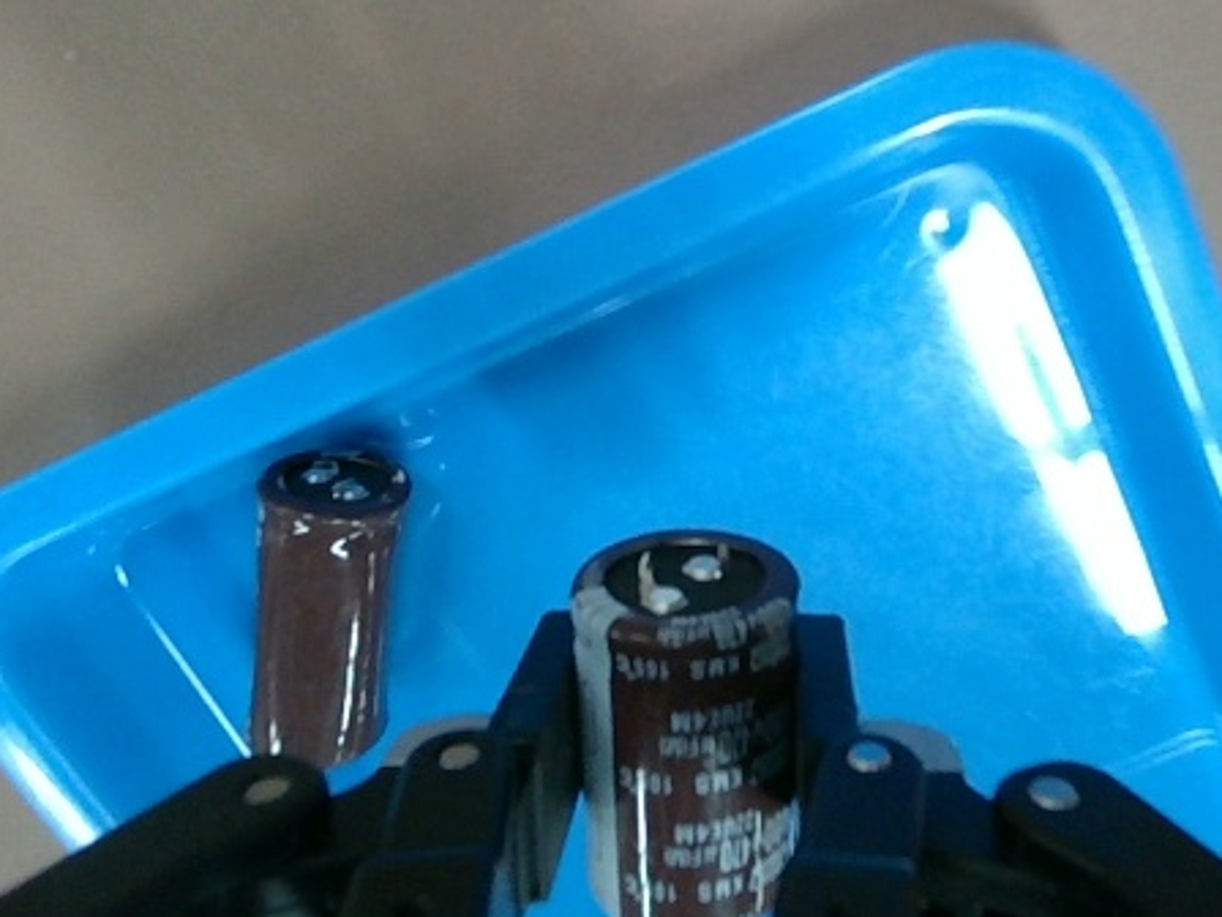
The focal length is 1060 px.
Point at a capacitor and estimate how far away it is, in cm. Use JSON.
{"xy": [331, 503], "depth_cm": 20.8}
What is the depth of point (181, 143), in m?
0.211
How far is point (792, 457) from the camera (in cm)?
22.8
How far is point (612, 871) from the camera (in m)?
0.136
